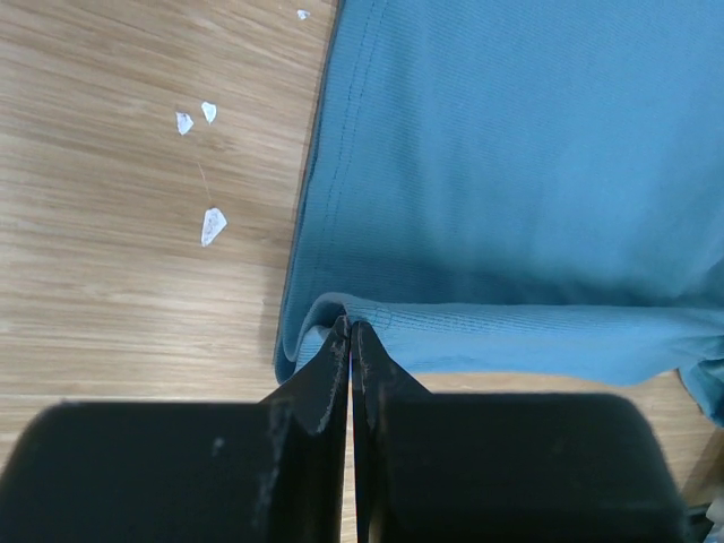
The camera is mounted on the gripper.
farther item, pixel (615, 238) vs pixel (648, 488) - Pixel (615, 238)
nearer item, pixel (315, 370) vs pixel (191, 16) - Pixel (315, 370)
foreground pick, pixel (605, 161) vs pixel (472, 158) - Pixel (472, 158)
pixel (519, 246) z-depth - 25.4cm
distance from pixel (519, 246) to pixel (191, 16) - 19.5cm
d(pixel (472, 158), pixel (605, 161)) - 9.4cm
